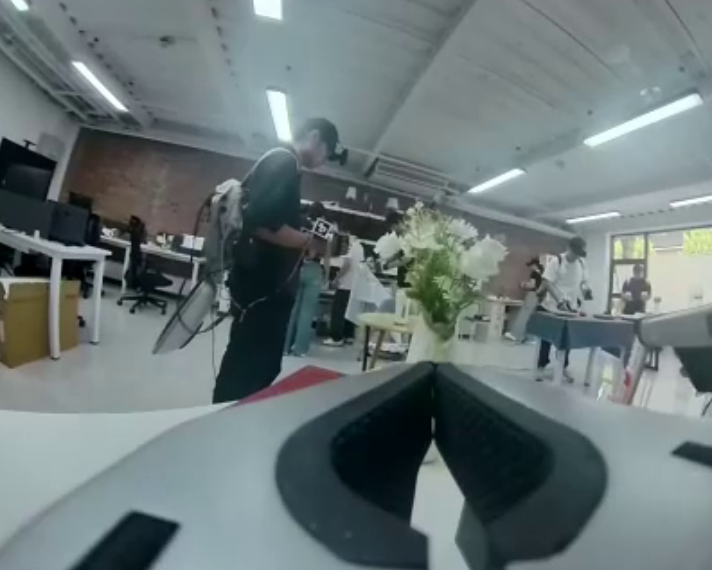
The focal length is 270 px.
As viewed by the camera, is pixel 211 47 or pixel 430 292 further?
pixel 211 47

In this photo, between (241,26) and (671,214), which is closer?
(241,26)

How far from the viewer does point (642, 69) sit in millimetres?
936

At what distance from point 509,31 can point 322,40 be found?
159.2 cm

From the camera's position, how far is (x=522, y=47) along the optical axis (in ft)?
4.360

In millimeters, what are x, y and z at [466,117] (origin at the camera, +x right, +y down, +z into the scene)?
(1191, -1898, 2519)

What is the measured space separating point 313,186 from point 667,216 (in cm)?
614.7

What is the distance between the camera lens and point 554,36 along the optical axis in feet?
3.623

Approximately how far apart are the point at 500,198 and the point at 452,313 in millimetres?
5106

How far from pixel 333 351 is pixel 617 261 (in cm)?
497.7

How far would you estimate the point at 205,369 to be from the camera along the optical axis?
7.477ft

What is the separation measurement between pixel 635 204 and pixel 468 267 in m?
5.270

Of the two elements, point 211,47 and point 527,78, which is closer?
point 527,78

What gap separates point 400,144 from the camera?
11.640 feet

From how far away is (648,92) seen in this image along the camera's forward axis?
0.935 metres

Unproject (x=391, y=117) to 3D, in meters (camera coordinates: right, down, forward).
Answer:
(0.351, -2.036, 2.915)

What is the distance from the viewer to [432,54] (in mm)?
1650

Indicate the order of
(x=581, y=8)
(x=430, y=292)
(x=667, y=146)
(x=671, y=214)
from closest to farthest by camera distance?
1. (x=430, y=292)
2. (x=581, y=8)
3. (x=667, y=146)
4. (x=671, y=214)

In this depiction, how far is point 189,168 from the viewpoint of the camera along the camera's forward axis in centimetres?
406.4

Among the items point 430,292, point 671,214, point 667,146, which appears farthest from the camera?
point 671,214

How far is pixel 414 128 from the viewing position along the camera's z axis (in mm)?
3035

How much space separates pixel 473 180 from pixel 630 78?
9.967 feet

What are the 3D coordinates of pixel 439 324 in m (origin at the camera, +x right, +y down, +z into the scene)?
(0.098, 0.050, 0.319)
